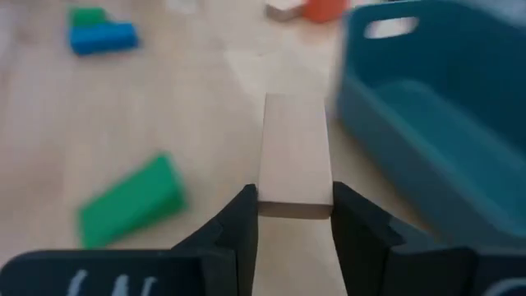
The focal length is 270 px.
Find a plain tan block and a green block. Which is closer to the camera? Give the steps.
Plain tan block: at (294, 186), depth ≈ 9.9 cm
Green block: at (145, 197), depth ≈ 14.3 cm
Comparison: 9.9 < 14.3
Closer to the camera: plain tan block
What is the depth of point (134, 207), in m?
0.142
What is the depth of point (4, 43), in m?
0.250
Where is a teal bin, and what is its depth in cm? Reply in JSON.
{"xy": [431, 103], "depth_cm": 24.9}
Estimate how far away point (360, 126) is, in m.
0.187
